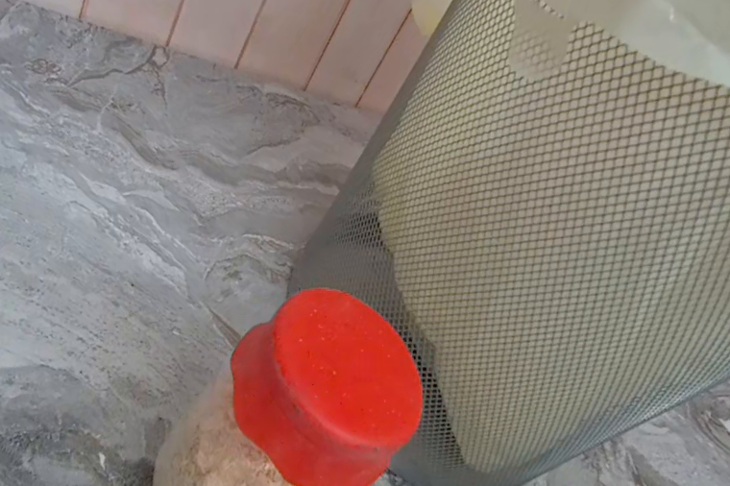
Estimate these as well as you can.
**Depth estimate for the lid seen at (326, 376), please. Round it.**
I'd say 9 inches.

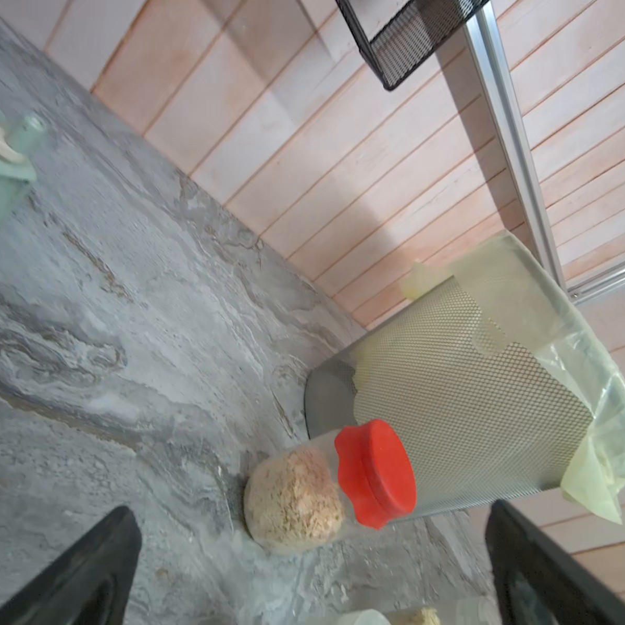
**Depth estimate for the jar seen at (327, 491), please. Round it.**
I'd say 10 inches.

